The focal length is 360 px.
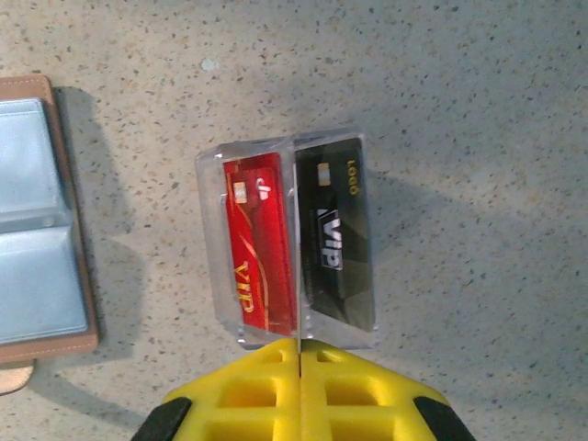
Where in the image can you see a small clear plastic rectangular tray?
[211,179]

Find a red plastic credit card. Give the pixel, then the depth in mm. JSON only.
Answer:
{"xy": [262, 248], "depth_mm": 184}

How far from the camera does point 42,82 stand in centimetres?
19.5

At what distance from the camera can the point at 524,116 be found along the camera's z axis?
0.754 ft

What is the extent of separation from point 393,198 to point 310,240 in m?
0.069

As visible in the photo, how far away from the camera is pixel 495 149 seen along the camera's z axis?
23.0 centimetres

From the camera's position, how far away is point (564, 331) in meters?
0.251

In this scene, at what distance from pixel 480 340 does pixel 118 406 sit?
0.242 meters

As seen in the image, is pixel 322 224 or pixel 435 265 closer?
pixel 322 224

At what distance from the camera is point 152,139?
209mm

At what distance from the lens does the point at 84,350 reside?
0.701ft

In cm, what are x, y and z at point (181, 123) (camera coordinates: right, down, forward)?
(-6.7, -5.9, 21.0)

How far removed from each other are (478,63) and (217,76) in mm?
161

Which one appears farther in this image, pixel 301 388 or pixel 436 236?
pixel 436 236

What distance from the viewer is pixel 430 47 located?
0.719 feet

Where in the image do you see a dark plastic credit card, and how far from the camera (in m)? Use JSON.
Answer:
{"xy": [340, 248], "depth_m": 0.176}

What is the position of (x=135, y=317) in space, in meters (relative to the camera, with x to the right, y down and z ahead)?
(-0.098, 0.057, 0.220)

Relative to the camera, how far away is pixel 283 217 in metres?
0.172

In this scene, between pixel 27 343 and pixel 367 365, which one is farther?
pixel 27 343
